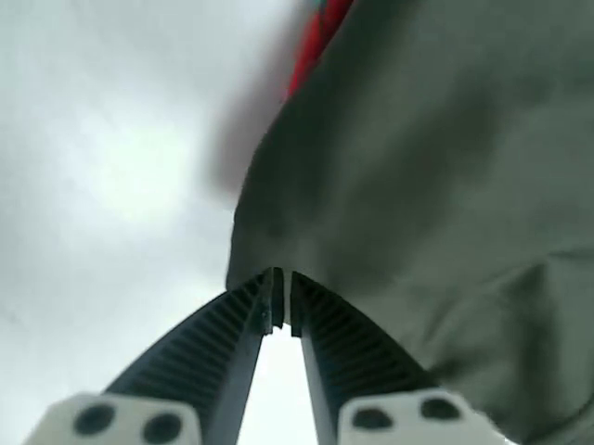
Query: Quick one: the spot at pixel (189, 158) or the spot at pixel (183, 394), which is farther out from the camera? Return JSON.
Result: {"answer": "spot at pixel (189, 158)"}
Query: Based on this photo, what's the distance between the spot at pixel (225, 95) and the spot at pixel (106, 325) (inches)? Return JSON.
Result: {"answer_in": 4.8}
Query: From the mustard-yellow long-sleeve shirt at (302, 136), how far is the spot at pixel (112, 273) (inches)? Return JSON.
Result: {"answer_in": null}
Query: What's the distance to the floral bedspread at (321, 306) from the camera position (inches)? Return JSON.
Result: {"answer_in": null}
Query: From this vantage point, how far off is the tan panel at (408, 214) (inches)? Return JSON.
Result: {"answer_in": null}
